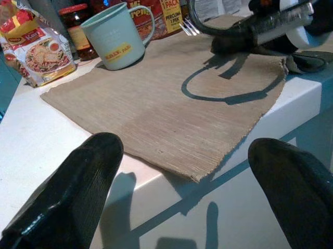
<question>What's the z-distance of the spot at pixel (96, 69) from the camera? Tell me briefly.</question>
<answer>About 39.3cm from the camera.</answer>
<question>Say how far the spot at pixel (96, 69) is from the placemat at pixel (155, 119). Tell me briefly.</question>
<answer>Best guess: 25.1cm.</answer>
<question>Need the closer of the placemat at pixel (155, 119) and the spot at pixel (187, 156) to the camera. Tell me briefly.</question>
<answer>The nearer one is the spot at pixel (187, 156).</answer>
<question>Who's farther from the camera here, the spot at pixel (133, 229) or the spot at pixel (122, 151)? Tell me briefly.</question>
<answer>The more distant is the spot at pixel (133, 229).</answer>
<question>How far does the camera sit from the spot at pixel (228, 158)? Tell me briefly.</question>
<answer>That's 16.0cm.</answer>
